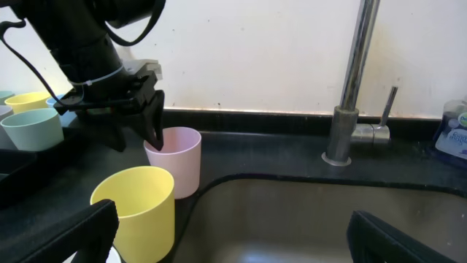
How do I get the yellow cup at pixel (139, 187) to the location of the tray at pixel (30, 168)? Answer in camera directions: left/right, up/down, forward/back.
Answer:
left 19.5 cm, up 0.8 cm and forward 8.6 cm
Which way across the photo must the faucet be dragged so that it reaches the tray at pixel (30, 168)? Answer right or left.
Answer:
left
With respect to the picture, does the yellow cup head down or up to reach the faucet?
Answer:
up
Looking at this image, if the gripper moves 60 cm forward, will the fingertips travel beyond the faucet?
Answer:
yes
